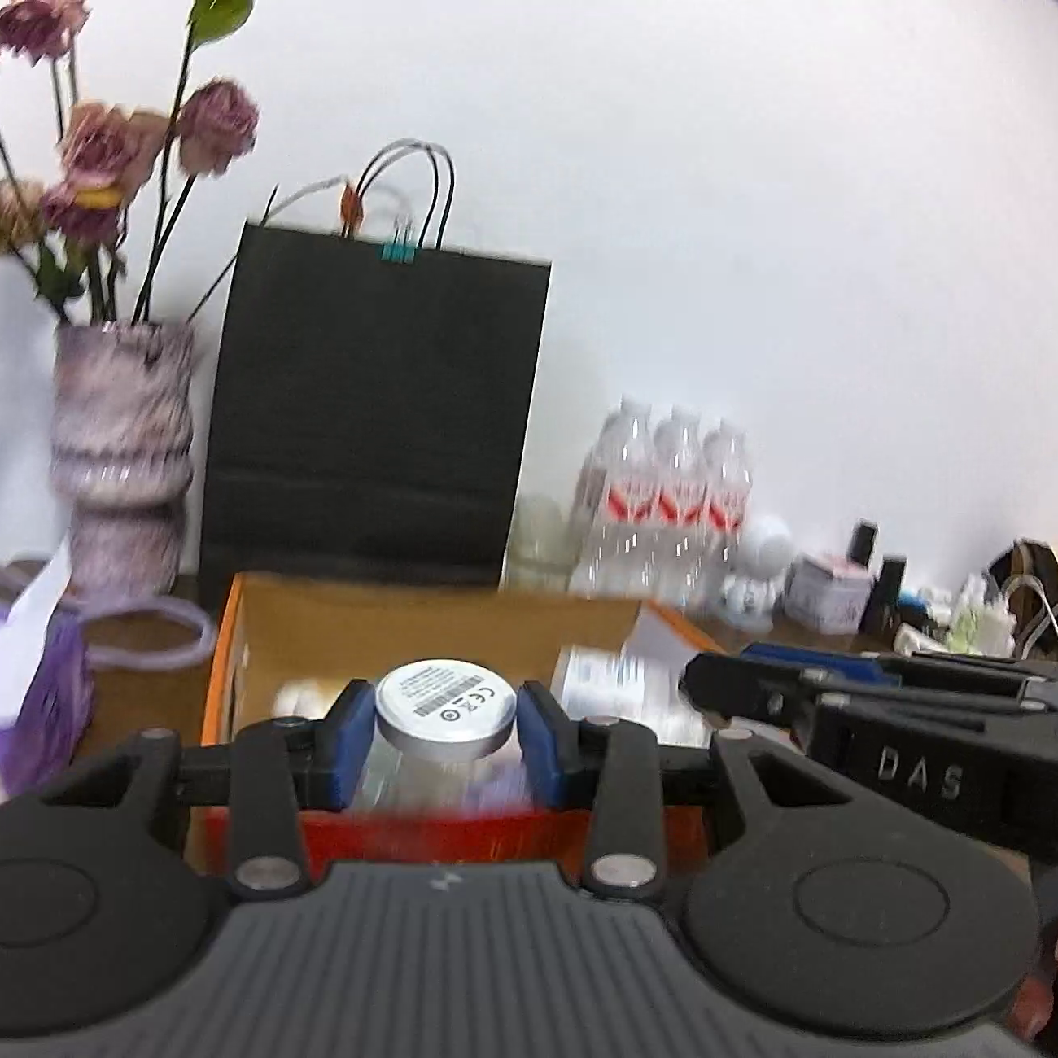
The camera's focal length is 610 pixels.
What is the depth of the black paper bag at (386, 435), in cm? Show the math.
True size: about 24.6 cm
Edge pixels: (213, 412), (521, 453)
Size in the image = sqrt((521 - 213)^2 + (453 - 412)^2) = 311 px
Distance = focal length * true size / size in the image = 610 * 24.6 / 311 = 48.3 cm
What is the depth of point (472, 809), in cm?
22.6
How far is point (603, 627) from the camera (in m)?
0.486
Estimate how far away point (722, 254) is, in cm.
56.6
